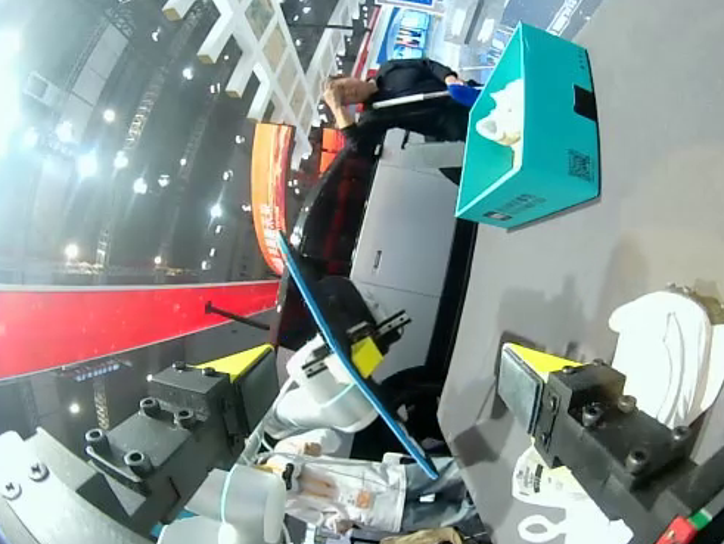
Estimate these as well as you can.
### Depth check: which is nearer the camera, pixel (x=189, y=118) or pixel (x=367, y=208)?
Pixel (x=367, y=208)

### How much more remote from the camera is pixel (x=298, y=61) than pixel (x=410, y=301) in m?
Roughly 3.91 m

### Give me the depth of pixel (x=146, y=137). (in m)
Roughly 4.22 m

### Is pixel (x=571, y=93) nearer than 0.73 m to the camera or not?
Yes

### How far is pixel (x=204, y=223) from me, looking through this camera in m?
Roughly 6.17 m

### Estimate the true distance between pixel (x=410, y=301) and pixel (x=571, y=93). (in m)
Roughly 2.33 m

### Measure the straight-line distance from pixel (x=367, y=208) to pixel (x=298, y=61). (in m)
Roughly 6.39 m

